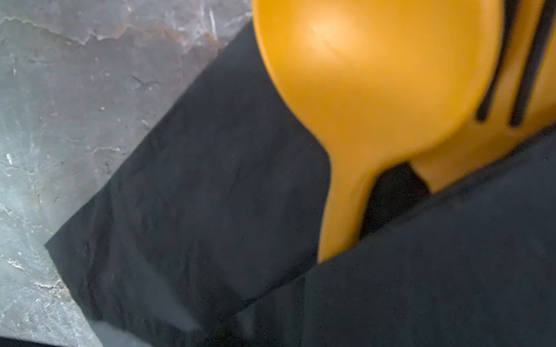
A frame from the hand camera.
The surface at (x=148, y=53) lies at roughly 10.1 cm from the camera.
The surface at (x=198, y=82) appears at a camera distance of 9.4 cm.
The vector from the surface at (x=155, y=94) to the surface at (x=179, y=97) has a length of 0.9 cm.
